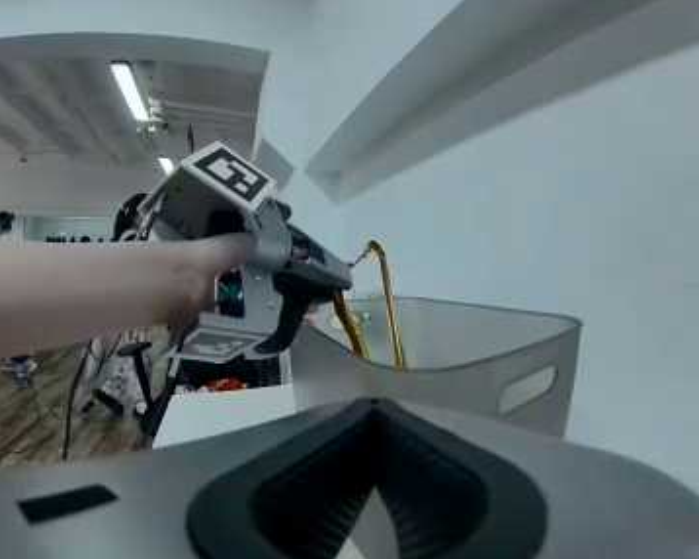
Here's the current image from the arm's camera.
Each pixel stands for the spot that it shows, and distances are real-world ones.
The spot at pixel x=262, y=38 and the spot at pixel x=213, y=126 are one hundred ten inches apart.
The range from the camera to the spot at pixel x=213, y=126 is one hundred thirty-eight inches.
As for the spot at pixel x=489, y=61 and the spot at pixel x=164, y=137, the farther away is the spot at pixel x=164, y=137.
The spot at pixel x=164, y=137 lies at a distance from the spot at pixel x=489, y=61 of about one hundred eighty-two inches.
